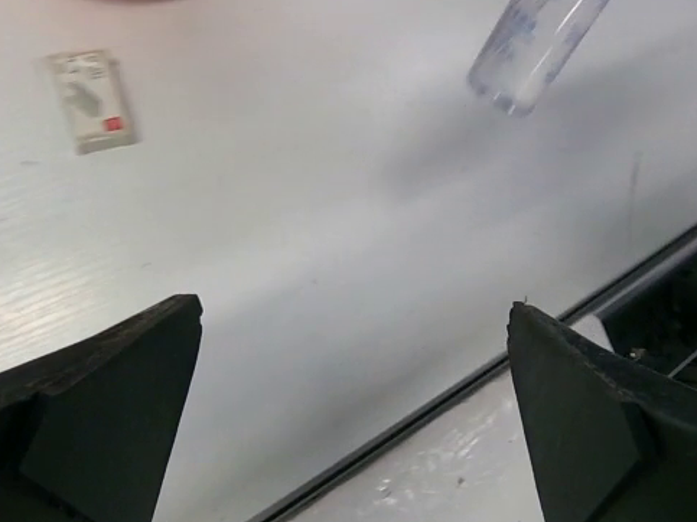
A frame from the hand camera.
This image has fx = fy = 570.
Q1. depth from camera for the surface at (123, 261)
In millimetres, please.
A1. 329 millimetres.

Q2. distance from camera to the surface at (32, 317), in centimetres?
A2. 30.9 centimetres.

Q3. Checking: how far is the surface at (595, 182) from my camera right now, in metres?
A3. 0.476 metres.

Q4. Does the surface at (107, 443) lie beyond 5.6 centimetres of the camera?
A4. Yes.

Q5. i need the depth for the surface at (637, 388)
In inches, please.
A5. 3.4 inches.

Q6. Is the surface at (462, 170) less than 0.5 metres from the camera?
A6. Yes.

